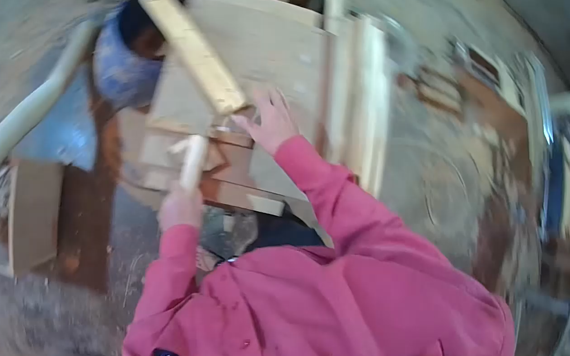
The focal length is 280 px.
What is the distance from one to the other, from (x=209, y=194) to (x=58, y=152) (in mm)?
1151

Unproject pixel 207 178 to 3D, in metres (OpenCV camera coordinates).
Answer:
(-0.182, -0.001, 0.639)

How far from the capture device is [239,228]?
152.9 centimetres

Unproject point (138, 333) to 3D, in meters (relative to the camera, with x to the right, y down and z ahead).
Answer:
(-0.200, 0.218, 0.306)

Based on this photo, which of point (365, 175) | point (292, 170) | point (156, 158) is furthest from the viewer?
point (365, 175)

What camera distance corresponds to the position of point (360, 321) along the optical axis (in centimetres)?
21.4

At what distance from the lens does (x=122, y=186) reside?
1356mm

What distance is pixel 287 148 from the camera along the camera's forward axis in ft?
1.65

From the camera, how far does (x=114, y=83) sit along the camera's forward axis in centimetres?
92.8

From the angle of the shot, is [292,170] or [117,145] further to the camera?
[117,145]

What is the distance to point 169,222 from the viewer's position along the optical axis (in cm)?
54.7

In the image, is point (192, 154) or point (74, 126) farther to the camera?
point (74, 126)

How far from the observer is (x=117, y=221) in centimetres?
130.9

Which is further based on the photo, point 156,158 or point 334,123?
point 334,123

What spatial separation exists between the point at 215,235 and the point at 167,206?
91.3cm

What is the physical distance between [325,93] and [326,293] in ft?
1.77

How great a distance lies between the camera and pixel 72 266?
1.18m

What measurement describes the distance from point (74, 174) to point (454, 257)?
258.7 cm

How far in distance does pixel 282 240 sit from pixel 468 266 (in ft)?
6.28

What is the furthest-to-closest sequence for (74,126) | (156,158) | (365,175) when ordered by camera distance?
(74,126) → (365,175) → (156,158)

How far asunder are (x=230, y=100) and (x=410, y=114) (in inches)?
60.02

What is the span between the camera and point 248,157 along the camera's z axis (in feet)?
2.15

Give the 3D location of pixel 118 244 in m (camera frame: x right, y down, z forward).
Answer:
(-0.890, 0.349, 1.278)
